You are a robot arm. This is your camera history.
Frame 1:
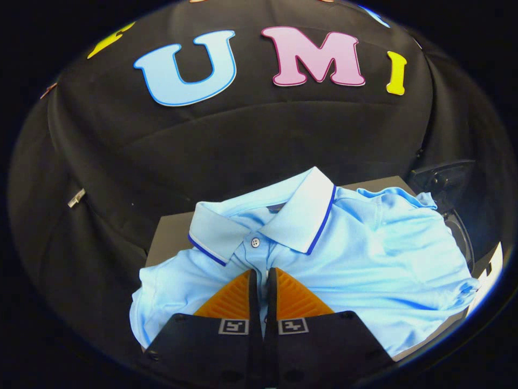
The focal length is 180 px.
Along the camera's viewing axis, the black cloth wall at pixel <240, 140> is 571 millimetres out.
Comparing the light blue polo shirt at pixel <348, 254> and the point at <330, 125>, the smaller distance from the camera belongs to the light blue polo shirt at pixel <348, 254>.
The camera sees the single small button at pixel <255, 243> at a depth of 150 millimetres.
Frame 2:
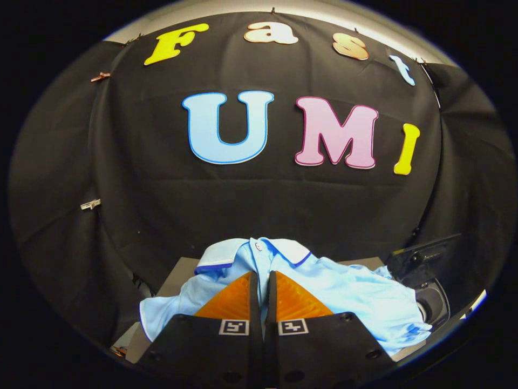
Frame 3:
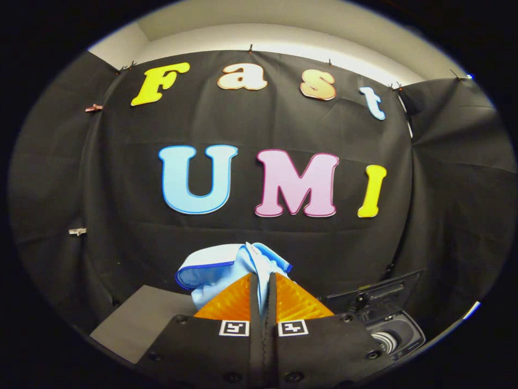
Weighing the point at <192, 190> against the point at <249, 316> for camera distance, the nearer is the point at <249, 316>.
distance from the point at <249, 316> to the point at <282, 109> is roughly 794 millimetres
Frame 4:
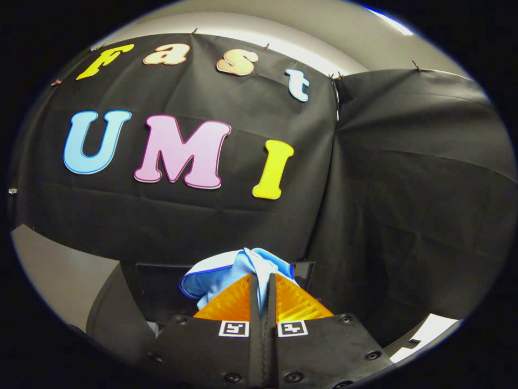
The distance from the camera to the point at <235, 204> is 730 millimetres.
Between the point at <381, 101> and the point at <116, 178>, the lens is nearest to the point at <116, 178>.
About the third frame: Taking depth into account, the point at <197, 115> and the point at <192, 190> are 364 millimetres apart.
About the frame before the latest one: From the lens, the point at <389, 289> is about 291 millimetres away.
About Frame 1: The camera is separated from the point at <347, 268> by 124 millimetres.
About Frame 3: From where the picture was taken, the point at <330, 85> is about 700 millimetres away.
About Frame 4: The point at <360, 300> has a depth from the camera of 588 millimetres.
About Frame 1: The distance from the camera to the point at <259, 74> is 415 millimetres.
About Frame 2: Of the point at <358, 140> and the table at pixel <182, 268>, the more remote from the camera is the point at <358, 140>.
